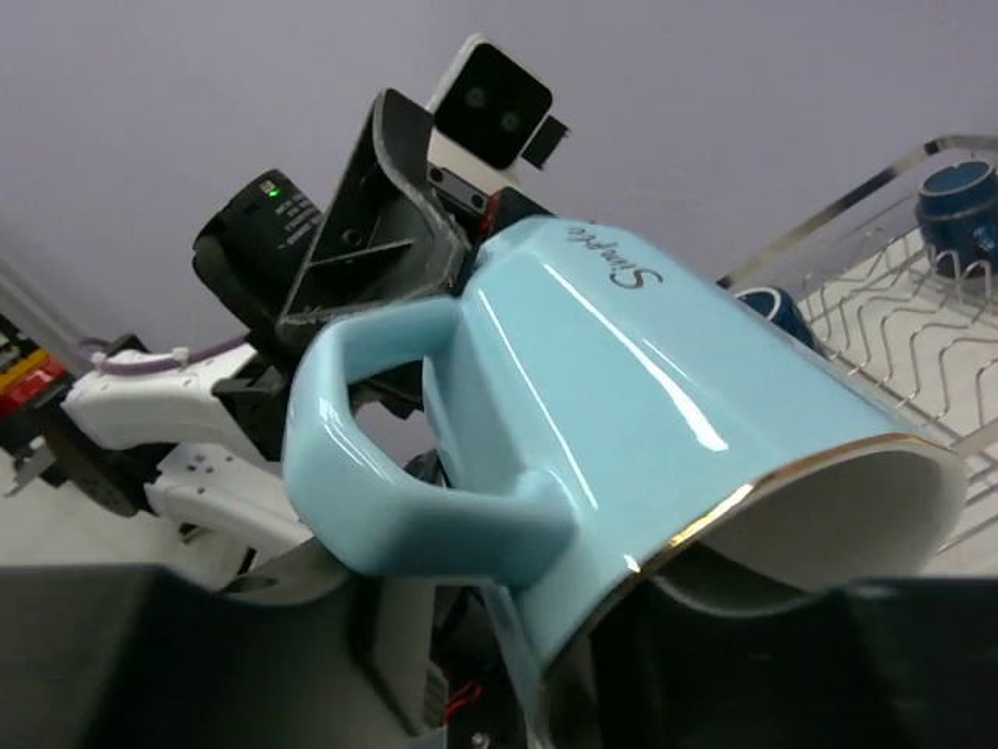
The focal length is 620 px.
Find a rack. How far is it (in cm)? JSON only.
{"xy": [906, 328], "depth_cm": 54.3}
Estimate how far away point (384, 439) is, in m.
0.776
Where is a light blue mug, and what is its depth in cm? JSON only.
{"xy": [621, 417], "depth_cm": 10.0}
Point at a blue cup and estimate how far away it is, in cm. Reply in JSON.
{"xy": [958, 198], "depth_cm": 47.5}
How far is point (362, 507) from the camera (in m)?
0.077
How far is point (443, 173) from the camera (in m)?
0.241
